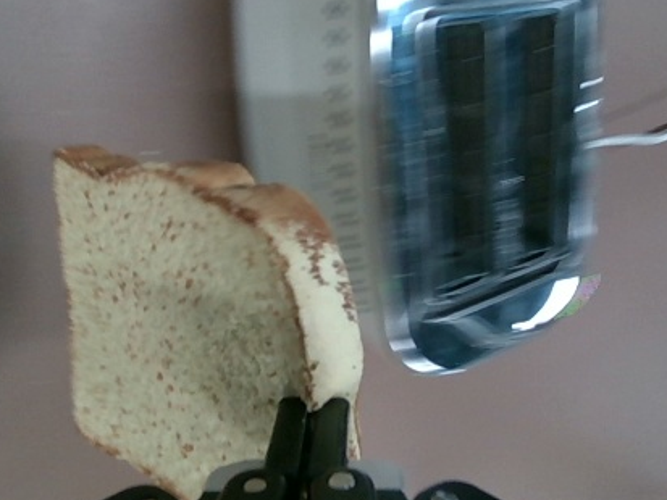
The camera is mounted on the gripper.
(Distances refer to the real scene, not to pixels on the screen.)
Measure the straight-line distance from the point at (538,187) to the point at (275,328).

24.8 centimetres

How far into the scene is the point at (538,187), counting from the camera?

35.6 centimetres

in the picture how much farther away the point at (226,97) is than the point at (171,407)

23.7 centimetres

distance from camera to the point at (275,328)?

15.4 centimetres

